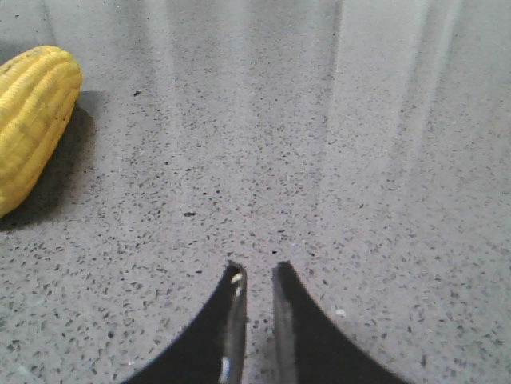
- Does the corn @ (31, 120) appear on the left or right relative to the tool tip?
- left
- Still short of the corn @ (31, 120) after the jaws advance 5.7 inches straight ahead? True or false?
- false
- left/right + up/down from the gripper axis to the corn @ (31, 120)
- 4.5 inches left, 1.2 inches up
